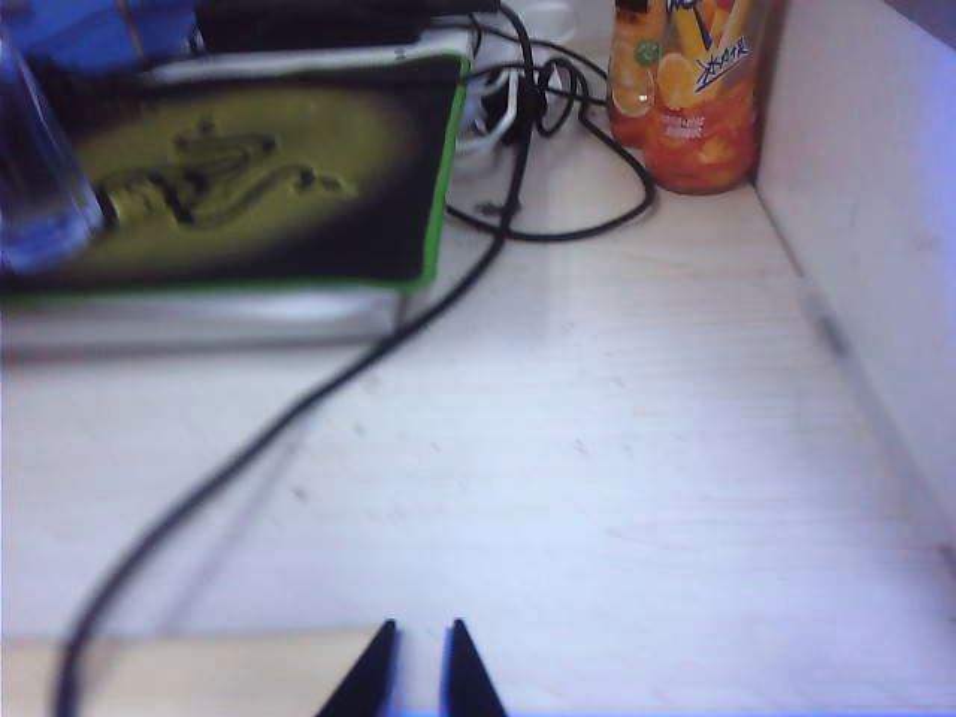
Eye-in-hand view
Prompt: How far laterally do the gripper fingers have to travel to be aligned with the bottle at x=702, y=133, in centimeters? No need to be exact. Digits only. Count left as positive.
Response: -13

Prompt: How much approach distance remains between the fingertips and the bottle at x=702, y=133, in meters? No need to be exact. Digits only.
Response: 0.34

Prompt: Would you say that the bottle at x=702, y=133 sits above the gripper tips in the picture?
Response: yes

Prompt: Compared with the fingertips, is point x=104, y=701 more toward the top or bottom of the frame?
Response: bottom

